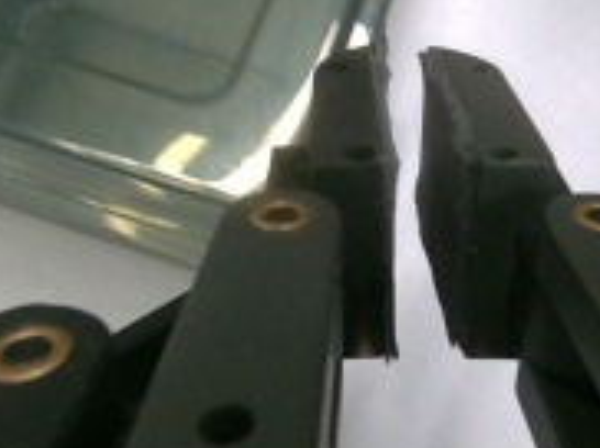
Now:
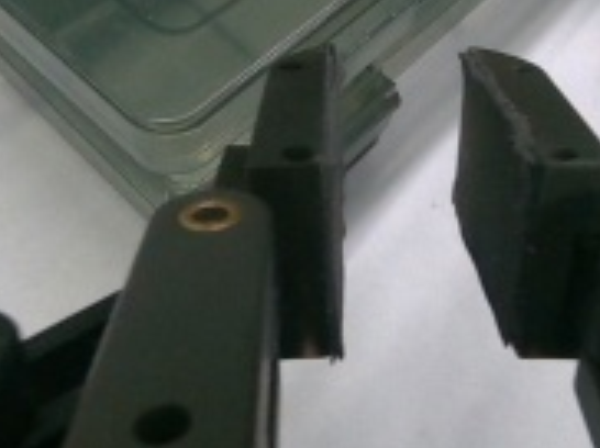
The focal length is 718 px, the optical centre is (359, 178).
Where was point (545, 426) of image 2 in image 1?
hidden
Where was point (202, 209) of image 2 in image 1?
on the gripper
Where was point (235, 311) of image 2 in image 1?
on the gripper
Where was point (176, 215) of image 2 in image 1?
on the gripper
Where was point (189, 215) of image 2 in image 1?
on the gripper
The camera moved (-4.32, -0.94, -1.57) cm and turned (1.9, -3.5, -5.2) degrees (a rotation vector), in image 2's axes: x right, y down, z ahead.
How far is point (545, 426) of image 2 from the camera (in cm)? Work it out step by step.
Same point in image 1: hidden, so can't triangulate
Estimated depth ≈ 15.4 cm
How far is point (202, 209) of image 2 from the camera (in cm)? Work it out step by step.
Same point in image 1: it moves with the camera, so can't triangulate
Estimated depth ≈ 7.5 cm
